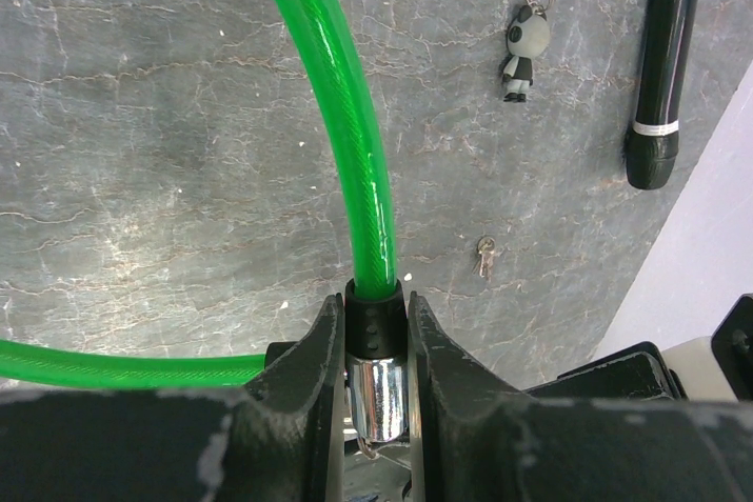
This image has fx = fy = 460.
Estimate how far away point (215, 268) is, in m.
0.233
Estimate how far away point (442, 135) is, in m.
0.293
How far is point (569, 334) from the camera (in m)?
0.576
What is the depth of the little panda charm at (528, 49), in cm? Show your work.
Actual size: about 2.3 cm
Edges: (507, 47), (543, 51)
Size in the image = sqrt((543 - 507)^2 + (51 - 47)^2) = 36 px
Distance from the camera = focal length * actual size / size in the image = 460 * 2.3 / 36 = 29.4 cm
